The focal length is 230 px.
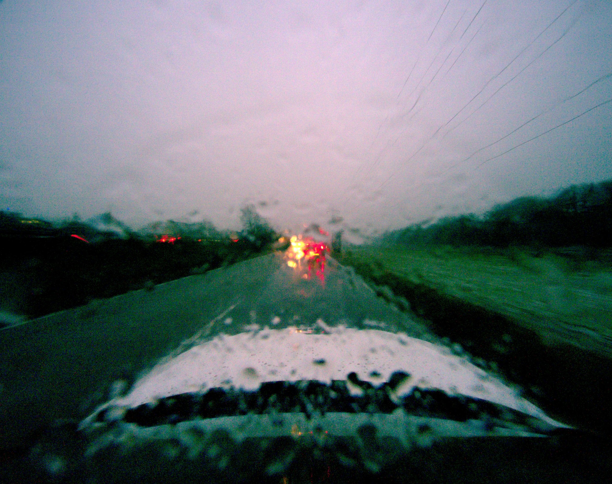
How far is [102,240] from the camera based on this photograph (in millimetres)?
20060

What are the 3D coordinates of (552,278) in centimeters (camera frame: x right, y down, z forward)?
(2610, 403, 2467)

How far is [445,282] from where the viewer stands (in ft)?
80.7

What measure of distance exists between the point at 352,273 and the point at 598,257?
61.7 m

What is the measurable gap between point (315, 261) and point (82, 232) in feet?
65.2

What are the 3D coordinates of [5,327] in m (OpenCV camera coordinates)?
(-6.00, 1.68, 4.51)

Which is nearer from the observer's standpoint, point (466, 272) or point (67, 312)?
point (67, 312)

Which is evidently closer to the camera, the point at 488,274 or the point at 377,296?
the point at 377,296

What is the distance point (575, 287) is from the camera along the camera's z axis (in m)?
20.1

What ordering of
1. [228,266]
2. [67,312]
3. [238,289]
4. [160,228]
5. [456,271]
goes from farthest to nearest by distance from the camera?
1. [160,228]
2. [456,271]
3. [228,266]
4. [238,289]
5. [67,312]

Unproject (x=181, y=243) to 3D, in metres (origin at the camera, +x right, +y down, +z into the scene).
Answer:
(-17.99, 0.44, 31.95)

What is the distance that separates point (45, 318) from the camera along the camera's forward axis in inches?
195

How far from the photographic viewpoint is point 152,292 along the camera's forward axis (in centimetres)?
731

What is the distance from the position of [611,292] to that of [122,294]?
32.0 metres

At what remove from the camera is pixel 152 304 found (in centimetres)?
594

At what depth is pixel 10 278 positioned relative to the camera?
12.0 meters

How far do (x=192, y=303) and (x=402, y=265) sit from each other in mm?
43062

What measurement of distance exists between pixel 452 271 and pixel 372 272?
2824 cm

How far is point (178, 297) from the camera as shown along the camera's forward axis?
656 cm

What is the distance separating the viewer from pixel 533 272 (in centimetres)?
2890

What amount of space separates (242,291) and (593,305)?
2237 centimetres

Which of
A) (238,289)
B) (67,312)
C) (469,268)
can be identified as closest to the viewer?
(67,312)

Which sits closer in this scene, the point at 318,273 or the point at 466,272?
the point at 318,273
